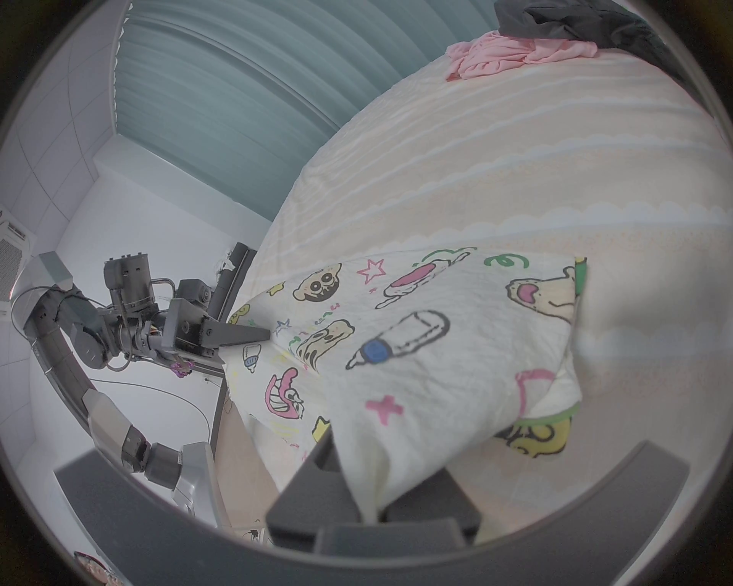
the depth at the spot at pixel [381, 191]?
0.263 metres
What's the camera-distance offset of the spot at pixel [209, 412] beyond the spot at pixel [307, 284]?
1.644 metres
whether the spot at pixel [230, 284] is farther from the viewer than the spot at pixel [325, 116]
yep
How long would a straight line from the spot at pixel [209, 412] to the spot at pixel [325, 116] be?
3.308 metres
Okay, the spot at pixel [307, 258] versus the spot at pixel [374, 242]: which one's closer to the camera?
the spot at pixel [374, 242]
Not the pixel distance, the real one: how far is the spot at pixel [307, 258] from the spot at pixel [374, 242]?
0.179 metres
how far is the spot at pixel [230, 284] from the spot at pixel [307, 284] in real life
2.420 metres
